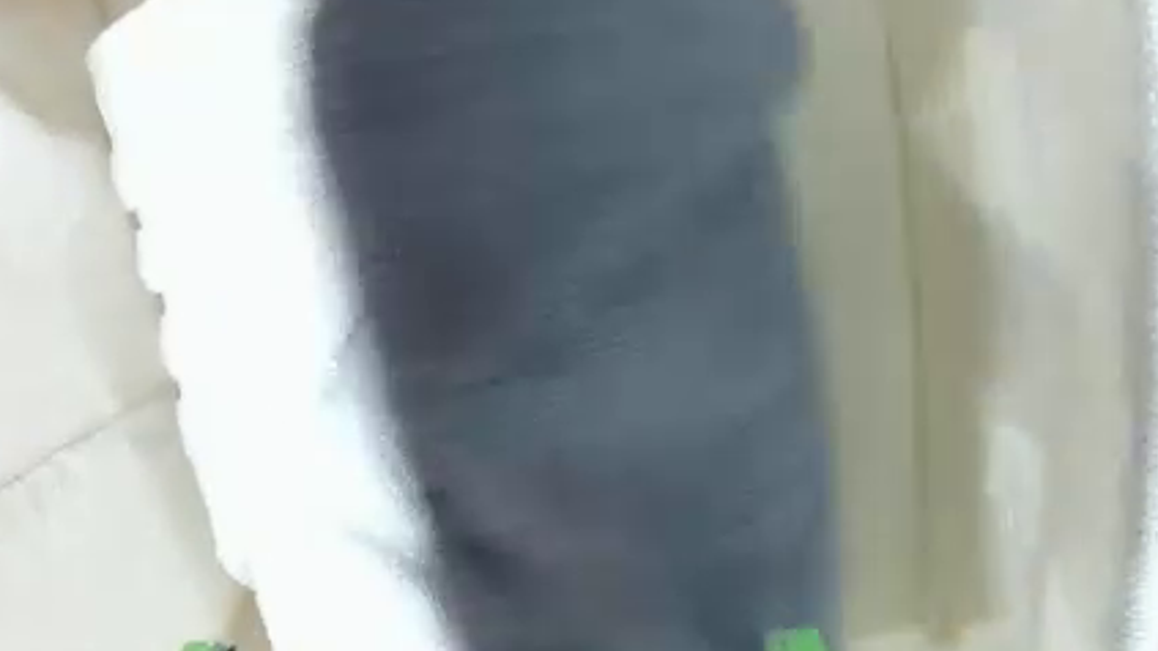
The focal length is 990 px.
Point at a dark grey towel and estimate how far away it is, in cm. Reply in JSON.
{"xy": [554, 69], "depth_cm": 17.5}
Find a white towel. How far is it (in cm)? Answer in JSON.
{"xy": [201, 88], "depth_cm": 18.4}
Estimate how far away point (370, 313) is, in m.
0.194
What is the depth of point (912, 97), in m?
0.216
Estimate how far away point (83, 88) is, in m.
0.218
